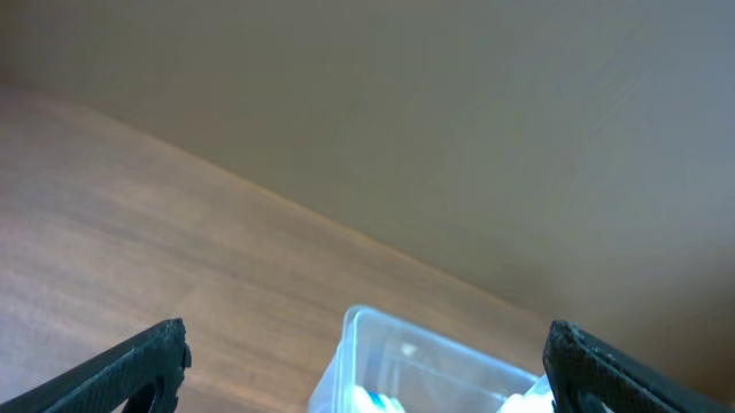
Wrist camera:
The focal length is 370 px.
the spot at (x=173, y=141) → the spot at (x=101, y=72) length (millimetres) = 137
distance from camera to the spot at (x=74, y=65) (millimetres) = 550
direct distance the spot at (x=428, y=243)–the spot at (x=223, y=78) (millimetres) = 431
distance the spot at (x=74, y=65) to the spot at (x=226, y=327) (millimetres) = 490
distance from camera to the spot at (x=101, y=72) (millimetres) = 553
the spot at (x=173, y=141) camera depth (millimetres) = 597
